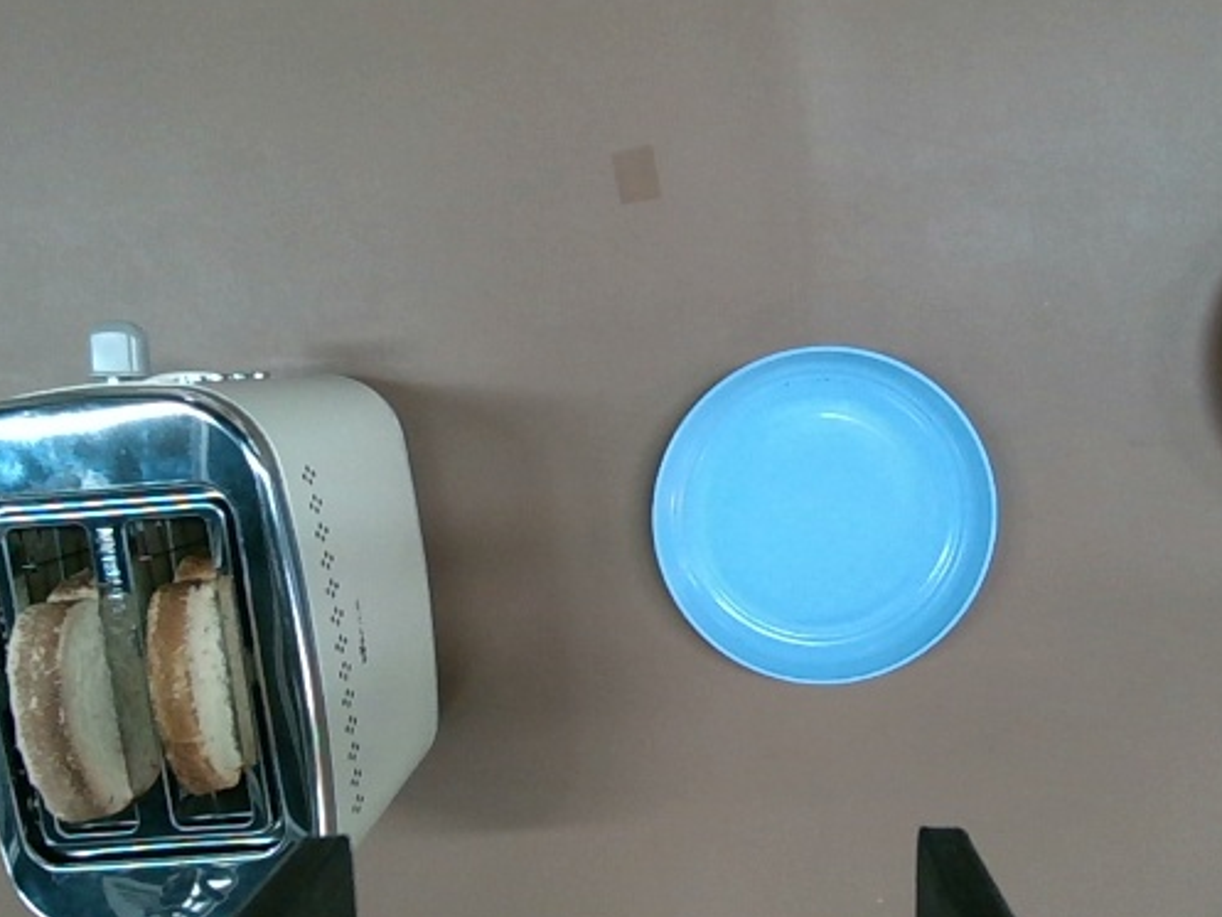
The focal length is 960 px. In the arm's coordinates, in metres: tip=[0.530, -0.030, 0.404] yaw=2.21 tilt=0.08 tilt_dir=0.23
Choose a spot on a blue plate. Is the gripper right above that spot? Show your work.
Blue plate: at (827, 502)
Where the gripper would land: (707, 481)
Offset right in the image ≈ 0.071 m
Offset up in the image ≈ -0.015 m
Image right, in the arm's axes = (cos(yaw), sin(yaw)) = (cos(2.21), sin(2.21)) = (-0.597, 0.803)
Image up, in the arm's axes = (-sin(yaw), cos(yaw)) = (-0.803, -0.597)
Move = offset right × image right + offset up × image up = 0.071 × (-0.597, 0.803) + (-0.015) × (-0.803, -0.597) = (-0.030, 0.066) m
Target = tip + move = (0.530, -0.030) + (-0.030, 0.066) = (0.500, 0.036) m
Distance to move = √((-0.030)² + 0.066²) = 0.072 m
Lined up (within 0.02 m)? 0.072 ≥ 0.02, so no
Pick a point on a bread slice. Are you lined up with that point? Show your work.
Bread slice: at (197, 677)
Where the gripper would land: (707, 481)
Offset right in the image ≈ -0.201 m
Offset up in the image ≈ -0.045 m
Image right, in the arm's axes = (cos(yaw), sin(yaw)) = (cos(2.21), sin(2.21)) = (-0.597, 0.803)
Image up, in the arm's axes = (-sin(yaw), cos(yaw)) = (-0.803, -0.597)
Move = offset right × image right + offset up × image up = -0.201 × (-0.597, 0.803) + (-0.045) × (-0.803, -0.597) = (0.156, -0.135) m
Target = tip + move = (0.530, -0.030) + (0.156, -0.135) = (0.686, -0.165) m
Distance to move = √(0.156² + (-0.135)²) = 0.206 m
Lined up (within 0.02 m)? 0.206 ≥ 0.02, so no
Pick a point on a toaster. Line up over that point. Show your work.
Toaster: at (116, 478)
Where the gripper would land: (707, 481)
Offset right in the image ≈ -0.241 m
Offset up in the image ≈ 0.033 m
Image right, in the arm's axes = (cos(yaw), sin(yaw)) = (cos(2.21), sin(2.21)) = (-0.597, 0.803)
Image up, in the arm's axes = (-sin(yaw), cos(yaw)) = (-0.803, -0.597)
Move = offset right × image right + offset up × image up = -0.241 × (-0.597, 0.803) + 0.033 × (-0.803, -0.597) = (0.117, -0.213) m
Target = tip + move = (0.530, -0.030) + (0.117, -0.213) = (0.647, -0.243) m
Distance to move = √(0.117² + (-0.213)²) = 0.243 m
Already lined up (within 0.02 m)? 0.243 ≥ 0.02, so no
